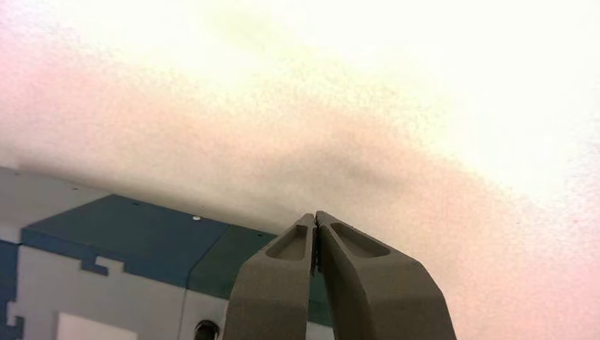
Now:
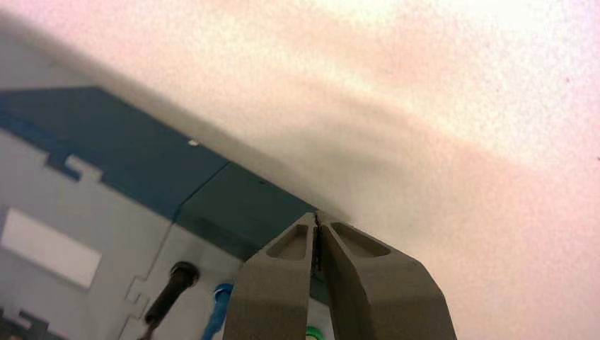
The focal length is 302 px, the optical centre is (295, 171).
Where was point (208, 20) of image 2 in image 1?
[276, 152]
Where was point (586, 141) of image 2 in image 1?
[578, 273]
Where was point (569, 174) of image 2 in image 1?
[566, 299]
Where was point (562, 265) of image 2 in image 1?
out of view
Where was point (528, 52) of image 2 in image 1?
[529, 201]
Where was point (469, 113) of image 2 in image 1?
[482, 242]
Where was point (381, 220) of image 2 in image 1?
hidden
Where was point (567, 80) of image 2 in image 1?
[560, 225]
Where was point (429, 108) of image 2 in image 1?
[450, 235]
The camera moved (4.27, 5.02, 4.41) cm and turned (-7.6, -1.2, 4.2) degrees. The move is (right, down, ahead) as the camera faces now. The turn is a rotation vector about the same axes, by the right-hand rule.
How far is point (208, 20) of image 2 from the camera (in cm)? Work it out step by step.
In image 1: (276, 152)
Lens distortion: small
Without the rotation = (276, 152) rotated by (7.6, 1.2, -4.2) degrees = (279, 113)
Shift in y = 113 - 20 = 93 px
Pixels from centre = 113 - 171 = -58 px
Depth = (focal length · move down - pixels from centre · move ahead) / shift = (302 · 5.02 - (-58) · 4.41) / 93 = (1516.04 - (-255.78)) / 93 = 1771.82 / 93 = 19.1 cm
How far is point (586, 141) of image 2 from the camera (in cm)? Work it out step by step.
In image 1: (578, 273)
Lens distortion: small
Without the rotation = (578, 273) rotated by (7.6, 1.2, -4.2) degrees = (586, 211)
Shift in y = 211 - 141 = 70 px
Pixels from centre = 211 - 171 = 40 px
Depth = (focal length · move down - pixels from centre · move ahead) / shift = (302 · 5.02 - 40 · 4.41) / 70 = (1516.04 - 176.4) / 70 = 1339.64 / 70 = 19.1 cm
